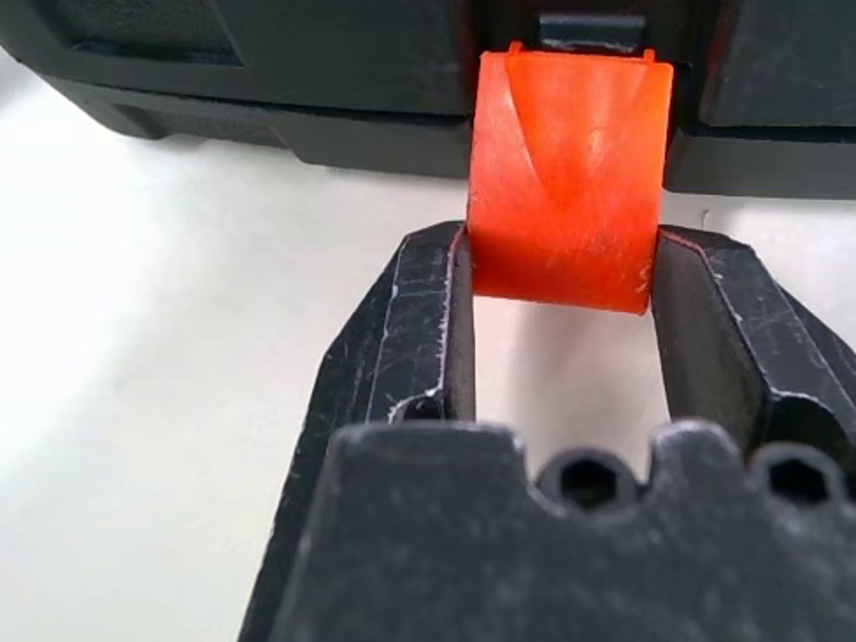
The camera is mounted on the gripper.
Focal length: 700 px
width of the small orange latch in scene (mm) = 27
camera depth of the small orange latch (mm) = 97
